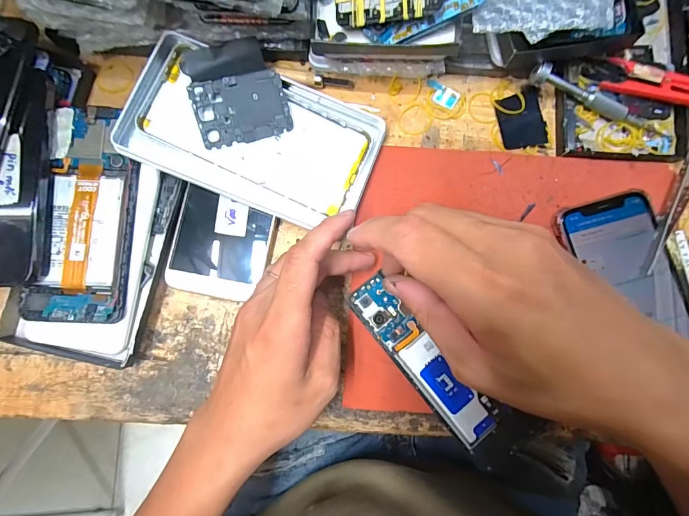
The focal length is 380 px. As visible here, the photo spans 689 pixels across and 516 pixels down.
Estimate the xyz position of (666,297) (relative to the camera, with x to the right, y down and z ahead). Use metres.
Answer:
(0.238, 0.029, 0.281)

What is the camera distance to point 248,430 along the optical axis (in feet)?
0.731

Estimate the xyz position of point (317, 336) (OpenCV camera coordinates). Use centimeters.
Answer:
(-1.7, 5.1, 24.5)

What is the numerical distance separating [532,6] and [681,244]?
0.694ft

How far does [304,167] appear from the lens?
294 mm

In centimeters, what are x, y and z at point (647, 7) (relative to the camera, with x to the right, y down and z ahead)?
(25.0, -20.7, 31.5)

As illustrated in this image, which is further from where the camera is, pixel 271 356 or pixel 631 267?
pixel 631 267

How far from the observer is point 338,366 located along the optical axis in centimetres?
24.1

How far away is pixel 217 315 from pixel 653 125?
0.378 meters

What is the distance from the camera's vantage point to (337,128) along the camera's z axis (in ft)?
0.982

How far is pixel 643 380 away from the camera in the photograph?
0.153 metres

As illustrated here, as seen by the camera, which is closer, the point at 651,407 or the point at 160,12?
the point at 651,407

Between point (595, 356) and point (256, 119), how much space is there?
0.258m

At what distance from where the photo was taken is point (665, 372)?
156mm

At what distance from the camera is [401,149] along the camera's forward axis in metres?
0.304

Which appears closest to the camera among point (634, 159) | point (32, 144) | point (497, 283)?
point (497, 283)

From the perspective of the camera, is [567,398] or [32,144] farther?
[32,144]

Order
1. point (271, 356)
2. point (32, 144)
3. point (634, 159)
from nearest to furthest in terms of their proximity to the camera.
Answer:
point (271, 356)
point (32, 144)
point (634, 159)

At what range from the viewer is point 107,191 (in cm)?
27.6

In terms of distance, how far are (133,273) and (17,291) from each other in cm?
7.7

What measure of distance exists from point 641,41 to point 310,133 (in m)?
0.292

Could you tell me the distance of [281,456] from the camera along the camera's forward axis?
0.391 m

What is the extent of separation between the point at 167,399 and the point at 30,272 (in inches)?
4.99
